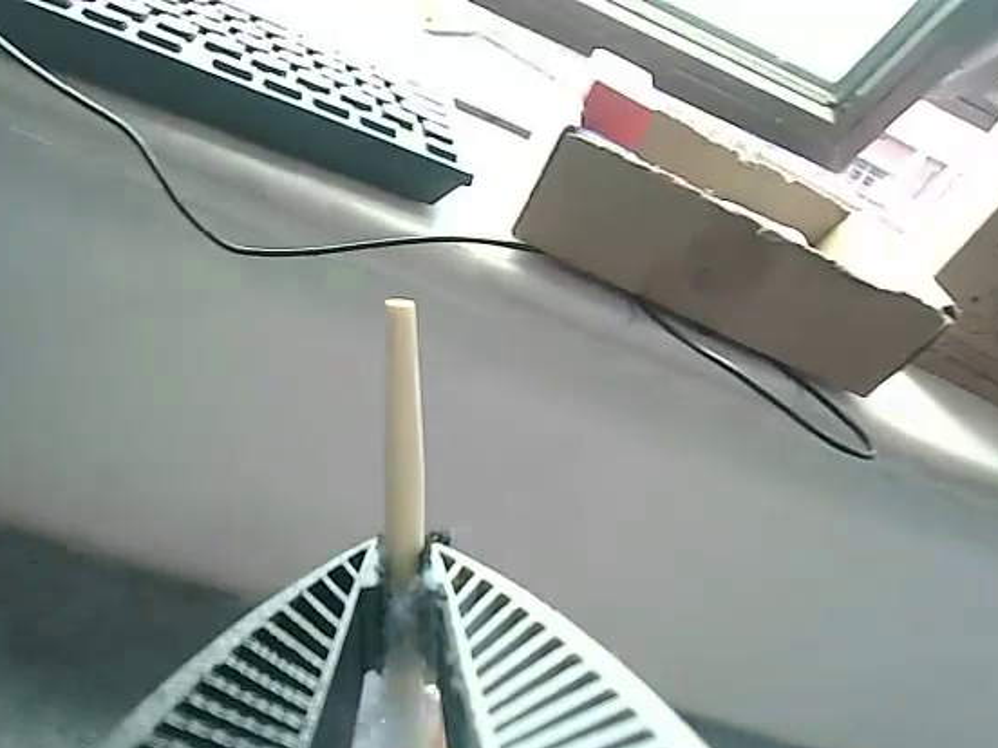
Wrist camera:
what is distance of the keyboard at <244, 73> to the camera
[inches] 13 inches
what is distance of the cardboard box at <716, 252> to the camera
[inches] 13 inches
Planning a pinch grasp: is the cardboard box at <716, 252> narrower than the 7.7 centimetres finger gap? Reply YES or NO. YES
